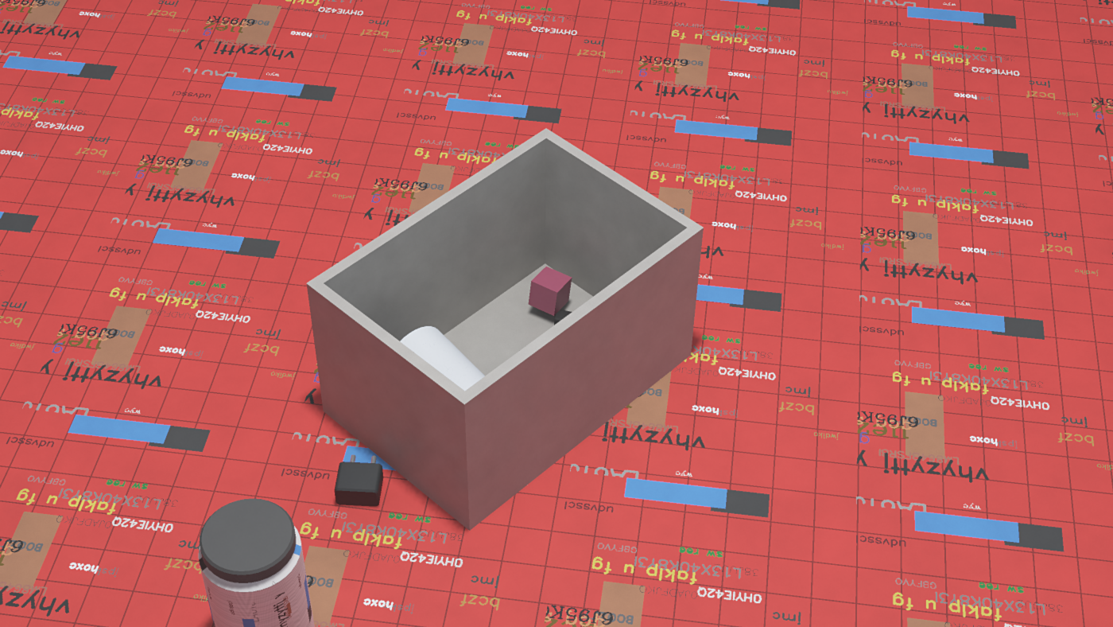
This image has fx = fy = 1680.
| depth of the block @ <549, 290> | 5.4 feet |
| straight-line distance the jar @ <254, 566> to the plug @ <358, 483> | 0.7 feet |
| distance pixel <455, 336> to the block @ <549, 290> | 0.3 feet |
| distance between pixel <432, 494> and pixel <408, 315> | 0.6 feet |
| the plug @ <358, 483> range from camera | 4.9 feet |
| closer one (pixel <574, 235>, pixel <229, 599>) | pixel <229, 599> |
| farthest of the jar @ <254, 566> and pixel <408, 315> | pixel <408, 315> |
